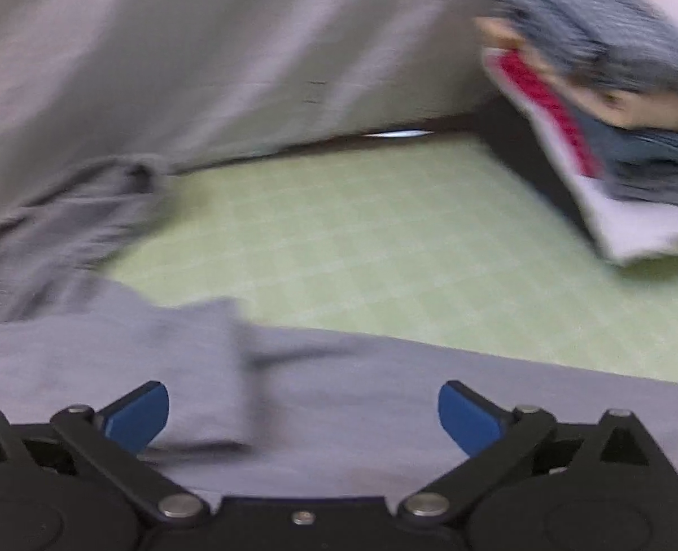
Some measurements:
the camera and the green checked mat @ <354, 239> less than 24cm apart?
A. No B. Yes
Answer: A
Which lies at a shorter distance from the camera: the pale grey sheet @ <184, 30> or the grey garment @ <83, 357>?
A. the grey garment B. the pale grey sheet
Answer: A
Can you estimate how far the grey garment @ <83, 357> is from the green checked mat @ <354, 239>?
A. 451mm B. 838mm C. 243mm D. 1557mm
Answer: C
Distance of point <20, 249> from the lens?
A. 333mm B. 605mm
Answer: A
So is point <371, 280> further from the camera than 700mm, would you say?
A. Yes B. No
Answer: B
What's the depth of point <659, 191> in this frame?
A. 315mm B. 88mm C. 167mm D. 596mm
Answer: A
